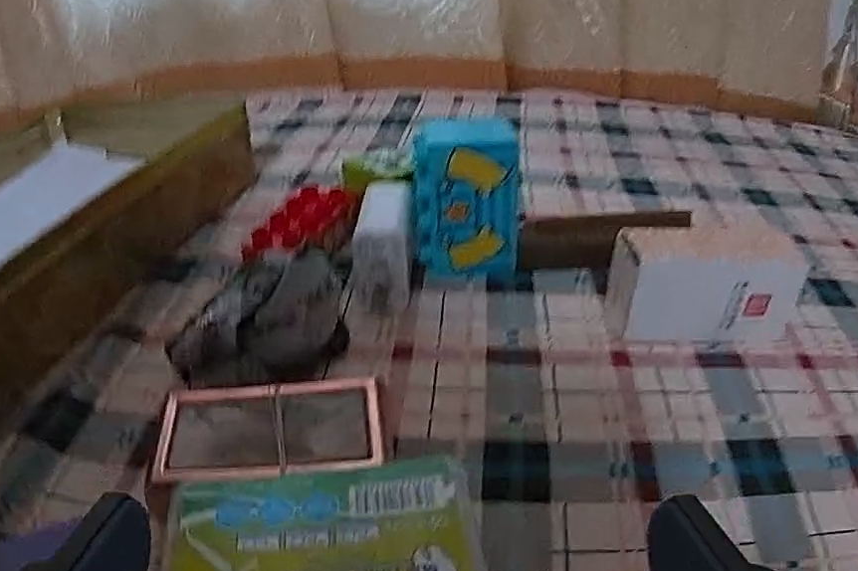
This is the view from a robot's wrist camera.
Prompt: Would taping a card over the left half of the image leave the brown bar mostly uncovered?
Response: Yes.

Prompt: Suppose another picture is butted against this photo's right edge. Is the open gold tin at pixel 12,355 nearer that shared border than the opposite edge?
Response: No.

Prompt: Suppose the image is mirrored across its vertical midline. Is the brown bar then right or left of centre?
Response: Left.

